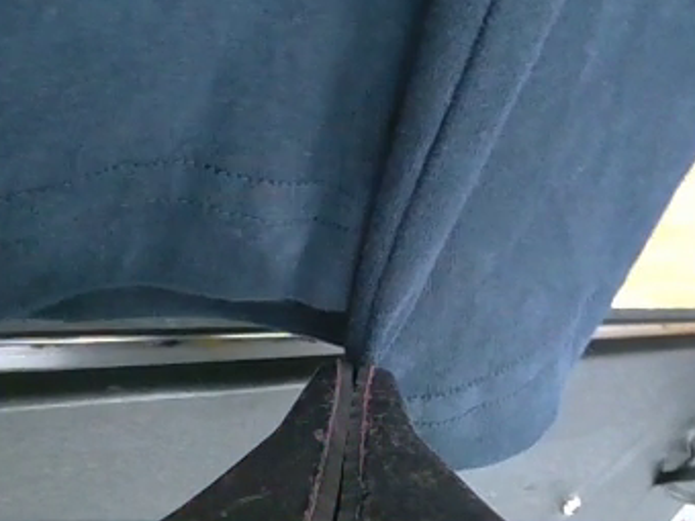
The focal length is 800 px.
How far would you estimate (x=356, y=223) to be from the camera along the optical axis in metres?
0.15

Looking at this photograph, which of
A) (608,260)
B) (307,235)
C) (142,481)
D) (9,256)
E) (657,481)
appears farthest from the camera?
(657,481)

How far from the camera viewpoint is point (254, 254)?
0.476 ft

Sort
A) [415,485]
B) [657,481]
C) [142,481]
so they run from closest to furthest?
1. [415,485]
2. [142,481]
3. [657,481]

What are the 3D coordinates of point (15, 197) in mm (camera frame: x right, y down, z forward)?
(-49, -9, 120)

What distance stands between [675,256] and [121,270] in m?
0.18

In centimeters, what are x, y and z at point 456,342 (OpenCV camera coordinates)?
(2.5, 1.9, 18.4)

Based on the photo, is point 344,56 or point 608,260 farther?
point 608,260

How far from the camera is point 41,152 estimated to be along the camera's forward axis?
4.69 inches

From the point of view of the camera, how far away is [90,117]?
0.395ft

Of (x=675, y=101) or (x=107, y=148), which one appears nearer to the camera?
(x=107, y=148)

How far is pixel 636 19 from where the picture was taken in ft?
0.55

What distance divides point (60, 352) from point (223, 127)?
0.06 m

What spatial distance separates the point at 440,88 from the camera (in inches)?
5.61

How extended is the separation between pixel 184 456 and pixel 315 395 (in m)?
0.07

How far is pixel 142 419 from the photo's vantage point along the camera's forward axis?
0.17 metres

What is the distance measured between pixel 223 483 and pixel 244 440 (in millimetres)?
100

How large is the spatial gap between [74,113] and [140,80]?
11mm

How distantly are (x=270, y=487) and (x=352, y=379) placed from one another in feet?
0.15

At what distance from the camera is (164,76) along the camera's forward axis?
123 mm

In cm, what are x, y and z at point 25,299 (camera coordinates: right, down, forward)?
(-5.1, 0.6, 12.9)

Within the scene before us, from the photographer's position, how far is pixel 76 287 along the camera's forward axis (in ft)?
0.43

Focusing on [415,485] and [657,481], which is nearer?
[415,485]
